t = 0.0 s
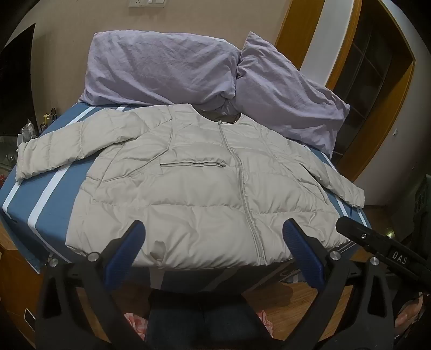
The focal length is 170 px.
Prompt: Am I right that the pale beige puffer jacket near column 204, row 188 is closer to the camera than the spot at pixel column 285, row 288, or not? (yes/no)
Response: yes

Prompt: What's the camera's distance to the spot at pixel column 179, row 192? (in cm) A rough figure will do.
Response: 25 cm

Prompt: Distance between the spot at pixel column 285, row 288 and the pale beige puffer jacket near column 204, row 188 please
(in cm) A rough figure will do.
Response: 90 cm

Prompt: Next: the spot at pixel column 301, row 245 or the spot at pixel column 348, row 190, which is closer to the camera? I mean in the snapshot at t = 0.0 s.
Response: the spot at pixel column 301, row 245

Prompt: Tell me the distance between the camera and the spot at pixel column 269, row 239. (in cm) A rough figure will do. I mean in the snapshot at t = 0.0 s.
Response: 23 cm

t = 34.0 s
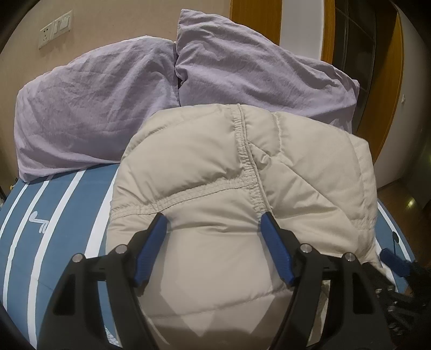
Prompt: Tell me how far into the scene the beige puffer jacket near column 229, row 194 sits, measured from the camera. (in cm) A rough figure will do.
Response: 12 cm

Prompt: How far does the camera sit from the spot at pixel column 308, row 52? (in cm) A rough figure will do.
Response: 39 cm

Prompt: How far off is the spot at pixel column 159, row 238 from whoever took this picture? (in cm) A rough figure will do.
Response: 10 cm

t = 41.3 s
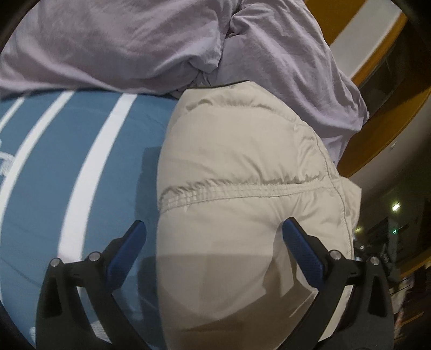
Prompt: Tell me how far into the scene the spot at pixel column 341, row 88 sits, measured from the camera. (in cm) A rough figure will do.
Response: 32 cm

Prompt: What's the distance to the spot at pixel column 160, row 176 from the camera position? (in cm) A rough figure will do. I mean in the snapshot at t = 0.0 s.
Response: 26 cm

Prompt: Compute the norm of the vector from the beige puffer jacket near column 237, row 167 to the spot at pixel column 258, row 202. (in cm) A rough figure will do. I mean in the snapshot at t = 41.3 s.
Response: 3 cm

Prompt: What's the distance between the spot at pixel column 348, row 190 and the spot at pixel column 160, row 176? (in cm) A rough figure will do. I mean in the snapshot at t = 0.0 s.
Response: 65 cm

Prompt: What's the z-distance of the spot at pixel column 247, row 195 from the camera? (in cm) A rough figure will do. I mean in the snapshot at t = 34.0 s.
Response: 12 cm

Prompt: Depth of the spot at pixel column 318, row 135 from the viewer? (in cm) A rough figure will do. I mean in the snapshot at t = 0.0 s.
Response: 66 cm

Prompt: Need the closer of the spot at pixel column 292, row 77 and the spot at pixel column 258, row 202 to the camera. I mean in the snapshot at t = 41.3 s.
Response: the spot at pixel column 258, row 202

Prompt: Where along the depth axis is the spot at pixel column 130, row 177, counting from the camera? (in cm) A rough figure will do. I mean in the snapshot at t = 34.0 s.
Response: 13 cm

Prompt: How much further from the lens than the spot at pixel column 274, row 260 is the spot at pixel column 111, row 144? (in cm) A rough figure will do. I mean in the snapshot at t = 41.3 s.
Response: 9 cm

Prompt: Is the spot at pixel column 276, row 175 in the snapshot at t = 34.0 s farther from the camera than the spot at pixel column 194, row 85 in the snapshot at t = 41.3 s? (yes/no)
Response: no

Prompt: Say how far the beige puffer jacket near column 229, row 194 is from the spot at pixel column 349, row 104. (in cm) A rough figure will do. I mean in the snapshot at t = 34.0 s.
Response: 58 cm

